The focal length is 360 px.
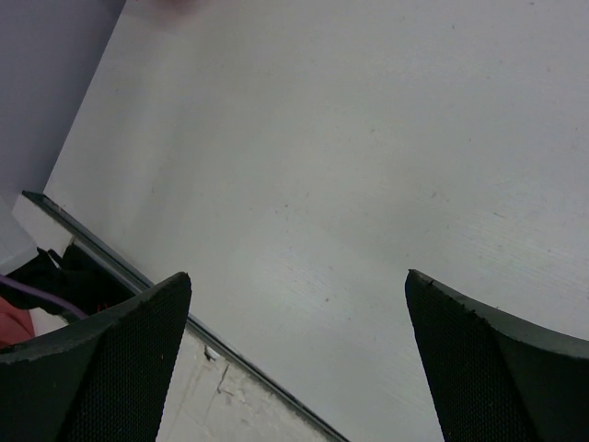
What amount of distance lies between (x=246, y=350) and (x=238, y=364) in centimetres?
1.8

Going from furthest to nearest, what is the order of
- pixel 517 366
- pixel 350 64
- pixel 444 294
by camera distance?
pixel 350 64, pixel 444 294, pixel 517 366

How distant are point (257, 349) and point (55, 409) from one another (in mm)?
385

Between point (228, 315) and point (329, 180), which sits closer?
point (329, 180)

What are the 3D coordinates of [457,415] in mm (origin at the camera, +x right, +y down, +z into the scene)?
(44, 53, 101)

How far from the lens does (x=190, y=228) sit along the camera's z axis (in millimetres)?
504

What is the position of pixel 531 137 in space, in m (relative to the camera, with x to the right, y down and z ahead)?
(0.218, -0.085, 0.340)

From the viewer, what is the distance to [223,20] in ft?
1.748

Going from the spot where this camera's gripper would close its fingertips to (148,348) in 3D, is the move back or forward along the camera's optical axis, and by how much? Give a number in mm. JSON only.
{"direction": "back", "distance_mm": 44}

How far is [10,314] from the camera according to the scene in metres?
0.603

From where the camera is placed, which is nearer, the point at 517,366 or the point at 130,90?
the point at 517,366

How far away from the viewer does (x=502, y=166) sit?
34.7cm

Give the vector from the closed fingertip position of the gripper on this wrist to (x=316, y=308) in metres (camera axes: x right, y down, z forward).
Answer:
(0.017, 0.074, 0.259)

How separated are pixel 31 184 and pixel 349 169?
2.065 ft

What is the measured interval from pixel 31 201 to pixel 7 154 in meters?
0.090

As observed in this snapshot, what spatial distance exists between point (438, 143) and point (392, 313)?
183mm

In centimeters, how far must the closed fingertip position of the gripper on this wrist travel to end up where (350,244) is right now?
25.9

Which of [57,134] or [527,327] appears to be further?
[57,134]

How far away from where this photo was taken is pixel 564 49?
0.339 m

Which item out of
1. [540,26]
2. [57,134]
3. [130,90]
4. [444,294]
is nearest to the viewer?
[444,294]

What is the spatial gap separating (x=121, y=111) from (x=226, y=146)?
242mm

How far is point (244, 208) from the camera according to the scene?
1.541ft

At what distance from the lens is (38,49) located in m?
0.606

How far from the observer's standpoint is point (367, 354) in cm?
37.8

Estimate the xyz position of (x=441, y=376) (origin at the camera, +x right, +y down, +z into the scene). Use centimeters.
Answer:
(4.4, 4.7, 11.2)

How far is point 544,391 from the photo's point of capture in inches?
2.57

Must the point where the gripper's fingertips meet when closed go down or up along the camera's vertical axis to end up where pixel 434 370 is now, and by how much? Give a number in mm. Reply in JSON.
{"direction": "down", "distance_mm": 29}
